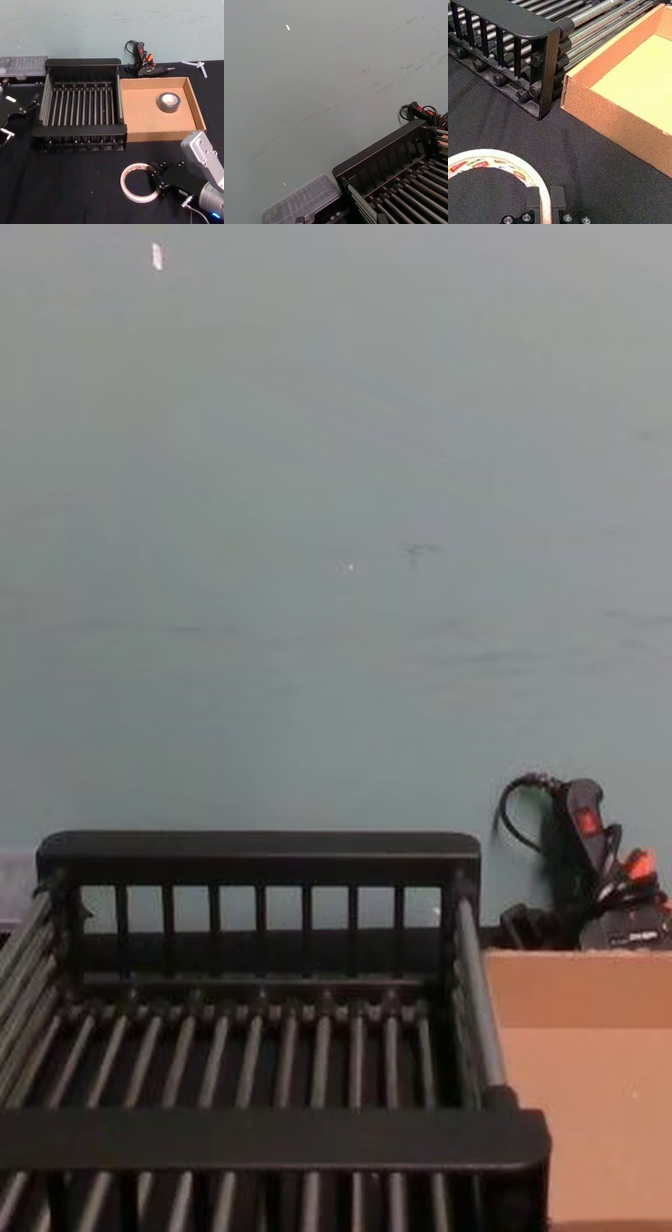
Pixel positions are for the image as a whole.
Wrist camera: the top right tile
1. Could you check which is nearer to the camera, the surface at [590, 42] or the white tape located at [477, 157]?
white tape located at [477, 157]
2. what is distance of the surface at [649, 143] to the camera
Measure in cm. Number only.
20.3
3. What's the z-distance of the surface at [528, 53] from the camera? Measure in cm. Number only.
29.5
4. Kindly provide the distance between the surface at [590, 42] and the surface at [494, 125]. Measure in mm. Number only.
115
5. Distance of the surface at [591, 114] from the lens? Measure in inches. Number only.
8.9
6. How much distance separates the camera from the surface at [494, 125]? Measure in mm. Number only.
228
